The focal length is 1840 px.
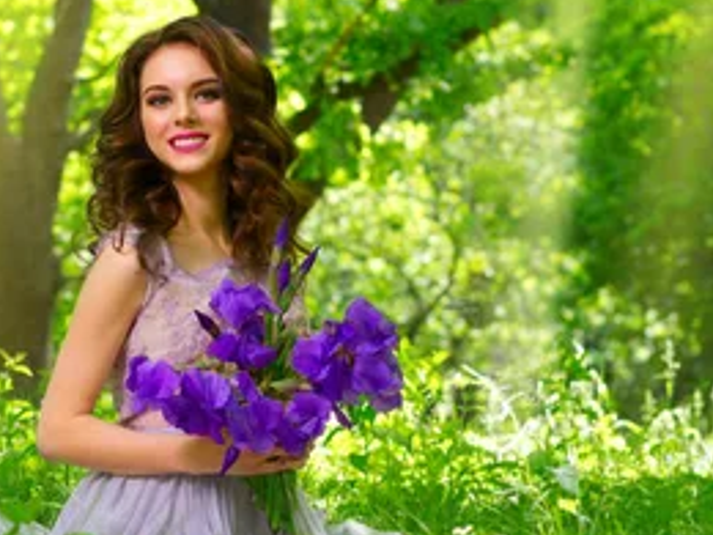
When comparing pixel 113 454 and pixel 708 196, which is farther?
pixel 708 196

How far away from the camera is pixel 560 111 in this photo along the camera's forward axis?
35748 millimetres

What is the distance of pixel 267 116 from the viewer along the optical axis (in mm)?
4948

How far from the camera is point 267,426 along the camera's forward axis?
4008 millimetres

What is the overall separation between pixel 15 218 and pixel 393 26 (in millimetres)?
3440

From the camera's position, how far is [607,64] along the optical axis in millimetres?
24639

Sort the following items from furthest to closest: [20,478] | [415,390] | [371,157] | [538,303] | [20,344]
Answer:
[538,303]
[371,157]
[20,344]
[415,390]
[20,478]

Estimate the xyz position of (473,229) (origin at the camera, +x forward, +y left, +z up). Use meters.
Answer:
(31.63, -1.99, 0.66)

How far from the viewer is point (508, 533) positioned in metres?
5.80

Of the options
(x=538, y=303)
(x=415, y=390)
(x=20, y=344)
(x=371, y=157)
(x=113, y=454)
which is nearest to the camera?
(x=113, y=454)

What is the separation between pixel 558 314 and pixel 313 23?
11986 mm

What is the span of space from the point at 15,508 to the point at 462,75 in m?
13.6

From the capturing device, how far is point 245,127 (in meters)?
4.89

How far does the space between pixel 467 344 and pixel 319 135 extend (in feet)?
59.1

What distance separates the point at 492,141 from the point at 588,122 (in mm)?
8045

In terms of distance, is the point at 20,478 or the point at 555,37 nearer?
the point at 20,478

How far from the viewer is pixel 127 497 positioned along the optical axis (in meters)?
4.58

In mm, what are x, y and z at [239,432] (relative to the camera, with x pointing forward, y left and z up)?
(4012, 255, -361)

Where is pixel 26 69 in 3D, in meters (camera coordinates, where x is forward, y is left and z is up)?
(21.08, 3.82, 2.29)

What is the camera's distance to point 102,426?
4.57 meters

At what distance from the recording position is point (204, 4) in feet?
50.9

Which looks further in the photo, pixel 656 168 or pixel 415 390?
pixel 656 168

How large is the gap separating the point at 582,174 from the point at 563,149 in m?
7.96
